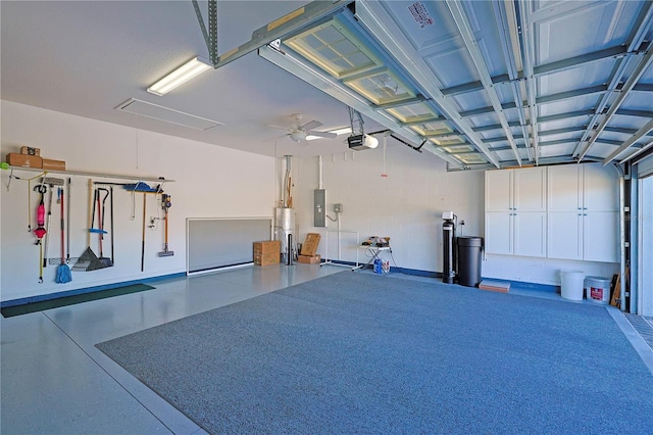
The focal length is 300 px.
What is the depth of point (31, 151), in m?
4.551
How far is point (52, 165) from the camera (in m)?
4.756
